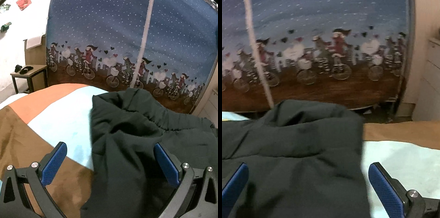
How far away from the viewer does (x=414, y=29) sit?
62.4 centimetres

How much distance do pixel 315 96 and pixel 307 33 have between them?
0.333m

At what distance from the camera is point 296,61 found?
0.633 meters

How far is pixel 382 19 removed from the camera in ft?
1.845

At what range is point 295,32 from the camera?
1.811ft

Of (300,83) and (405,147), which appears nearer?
(405,147)

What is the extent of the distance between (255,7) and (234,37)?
0.601 feet

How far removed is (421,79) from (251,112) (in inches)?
45.29

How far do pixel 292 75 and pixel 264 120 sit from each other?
524 mm

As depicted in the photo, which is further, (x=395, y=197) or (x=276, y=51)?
(x=276, y=51)

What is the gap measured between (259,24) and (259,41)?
0.082 m

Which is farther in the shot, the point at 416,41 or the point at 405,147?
the point at 416,41

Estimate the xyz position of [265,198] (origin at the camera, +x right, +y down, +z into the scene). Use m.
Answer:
(-0.058, 0.082, 0.101)

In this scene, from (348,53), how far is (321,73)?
16.5cm

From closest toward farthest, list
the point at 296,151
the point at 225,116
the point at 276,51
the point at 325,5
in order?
the point at 296,151
the point at 225,116
the point at 325,5
the point at 276,51

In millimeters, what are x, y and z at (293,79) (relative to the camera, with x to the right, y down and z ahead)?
(-185, -152, 686)

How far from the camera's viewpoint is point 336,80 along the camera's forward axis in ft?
2.358

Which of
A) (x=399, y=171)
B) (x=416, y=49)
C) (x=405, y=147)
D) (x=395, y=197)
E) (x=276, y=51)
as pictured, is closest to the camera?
(x=395, y=197)

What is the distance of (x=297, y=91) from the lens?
2.405ft

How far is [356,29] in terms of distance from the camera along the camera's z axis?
575 millimetres

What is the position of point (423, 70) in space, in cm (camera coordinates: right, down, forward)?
(60.7, -25.8, 76.5)

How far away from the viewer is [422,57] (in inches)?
28.11

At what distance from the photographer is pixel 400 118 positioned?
3.325 feet
